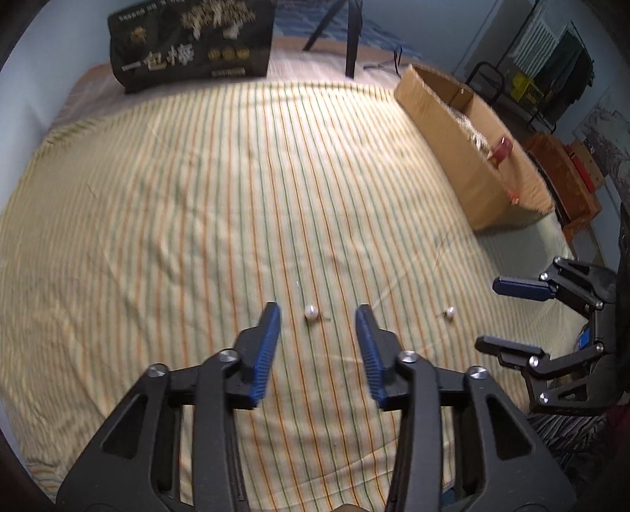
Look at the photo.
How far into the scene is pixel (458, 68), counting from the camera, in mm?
1448 millimetres
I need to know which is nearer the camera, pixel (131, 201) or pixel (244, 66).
pixel (131, 201)
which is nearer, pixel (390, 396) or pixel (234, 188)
pixel (390, 396)
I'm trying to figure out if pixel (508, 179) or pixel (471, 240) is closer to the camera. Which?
pixel (471, 240)
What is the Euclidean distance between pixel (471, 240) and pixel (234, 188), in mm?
239 millimetres
